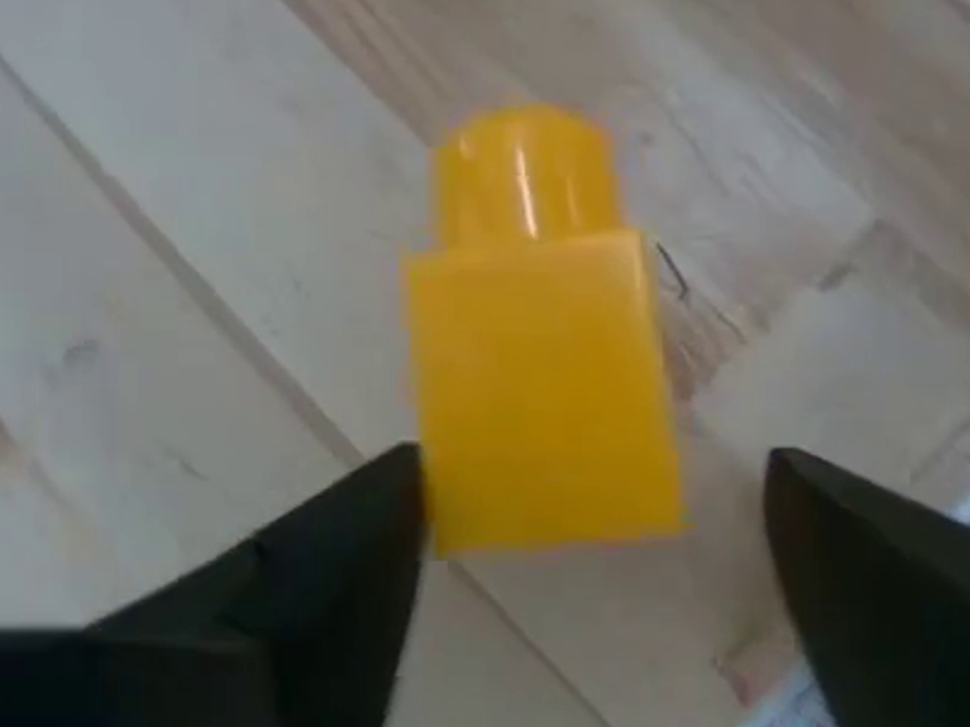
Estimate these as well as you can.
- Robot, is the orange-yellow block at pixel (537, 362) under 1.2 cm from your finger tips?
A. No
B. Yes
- A
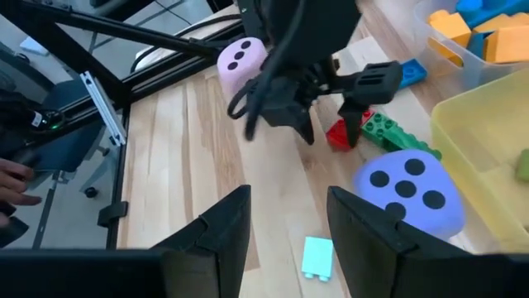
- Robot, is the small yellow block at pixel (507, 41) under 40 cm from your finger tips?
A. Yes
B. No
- A
